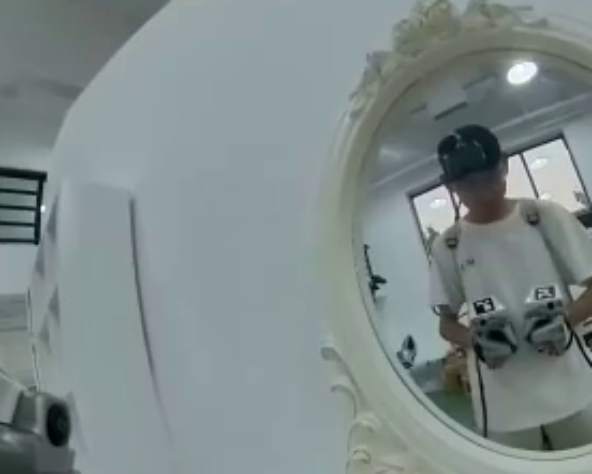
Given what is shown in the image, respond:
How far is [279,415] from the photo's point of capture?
0.575m

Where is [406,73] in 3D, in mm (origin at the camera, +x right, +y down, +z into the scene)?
(147, -247, 464)

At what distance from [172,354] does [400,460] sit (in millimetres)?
726

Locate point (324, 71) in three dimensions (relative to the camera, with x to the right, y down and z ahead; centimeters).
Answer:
(4.1, -30.5, 60.9)

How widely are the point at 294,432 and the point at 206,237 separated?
487mm

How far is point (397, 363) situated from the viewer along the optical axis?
16.59 inches

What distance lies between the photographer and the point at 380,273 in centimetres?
46.9

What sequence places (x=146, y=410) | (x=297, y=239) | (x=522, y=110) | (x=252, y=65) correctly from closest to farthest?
(x=522, y=110), (x=297, y=239), (x=252, y=65), (x=146, y=410)

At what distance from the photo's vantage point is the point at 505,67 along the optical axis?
391mm

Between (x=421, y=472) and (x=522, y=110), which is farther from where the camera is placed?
(x=522, y=110)

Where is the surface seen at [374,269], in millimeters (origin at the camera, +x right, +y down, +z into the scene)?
(115, 45, 476)

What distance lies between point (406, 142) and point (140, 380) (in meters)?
0.978

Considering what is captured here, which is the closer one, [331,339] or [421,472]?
[421,472]

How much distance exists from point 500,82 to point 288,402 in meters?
0.631

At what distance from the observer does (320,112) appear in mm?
593

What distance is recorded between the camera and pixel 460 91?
43.1 cm

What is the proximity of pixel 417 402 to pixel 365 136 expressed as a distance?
400mm

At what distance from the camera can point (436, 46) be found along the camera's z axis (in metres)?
0.433

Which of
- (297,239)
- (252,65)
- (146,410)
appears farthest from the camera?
(146,410)

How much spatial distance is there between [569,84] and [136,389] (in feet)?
3.994

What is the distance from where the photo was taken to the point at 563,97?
33.7 cm

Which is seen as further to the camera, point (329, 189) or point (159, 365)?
point (159, 365)

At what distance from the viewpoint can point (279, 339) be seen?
593 millimetres
